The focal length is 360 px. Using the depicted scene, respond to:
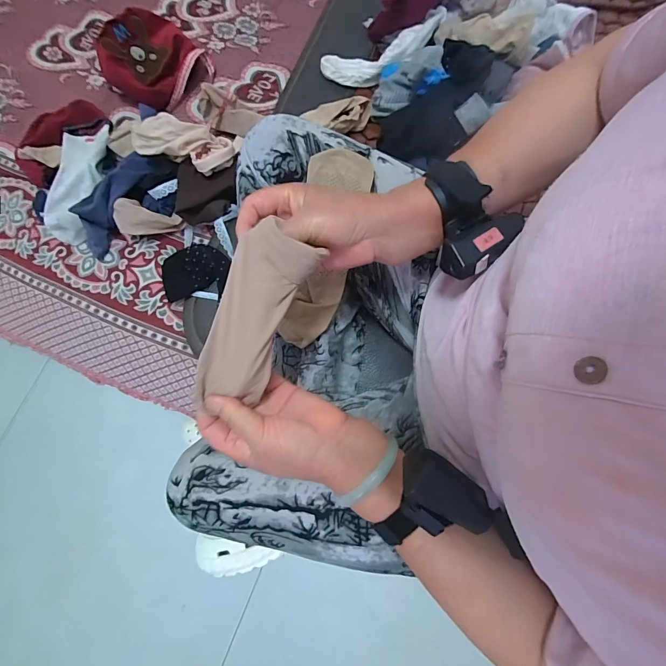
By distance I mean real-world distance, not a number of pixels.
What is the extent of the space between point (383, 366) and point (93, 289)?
0.43 meters

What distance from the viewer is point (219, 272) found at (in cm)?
46.1

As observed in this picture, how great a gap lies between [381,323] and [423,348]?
11.5cm

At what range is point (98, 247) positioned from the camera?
0.52m

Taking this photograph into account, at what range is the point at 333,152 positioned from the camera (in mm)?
389

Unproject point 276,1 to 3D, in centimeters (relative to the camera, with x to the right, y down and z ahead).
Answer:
(-10.5, -61.2, 66.4)

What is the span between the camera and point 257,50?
0.64 metres

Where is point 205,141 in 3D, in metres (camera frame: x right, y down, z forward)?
(-0.171, -0.255, 0.479)

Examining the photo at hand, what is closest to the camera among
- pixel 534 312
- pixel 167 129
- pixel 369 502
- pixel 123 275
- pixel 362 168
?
pixel 534 312

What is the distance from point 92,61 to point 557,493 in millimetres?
926

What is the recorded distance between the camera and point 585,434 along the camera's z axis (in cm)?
15.4

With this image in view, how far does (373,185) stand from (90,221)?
0.40 m

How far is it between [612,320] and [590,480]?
6.8 centimetres

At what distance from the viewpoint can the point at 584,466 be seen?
0.496 ft

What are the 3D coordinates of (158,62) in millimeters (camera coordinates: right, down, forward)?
(-297, -460, 610)

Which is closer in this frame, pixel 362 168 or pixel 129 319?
pixel 362 168

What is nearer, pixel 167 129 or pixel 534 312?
pixel 534 312

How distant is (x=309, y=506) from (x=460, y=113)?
0.53 meters

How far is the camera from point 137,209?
504 millimetres

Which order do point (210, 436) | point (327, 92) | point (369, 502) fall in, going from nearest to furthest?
point (369, 502)
point (210, 436)
point (327, 92)

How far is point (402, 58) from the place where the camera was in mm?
547

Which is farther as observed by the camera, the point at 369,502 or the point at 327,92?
the point at 327,92

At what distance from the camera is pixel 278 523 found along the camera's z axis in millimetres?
345
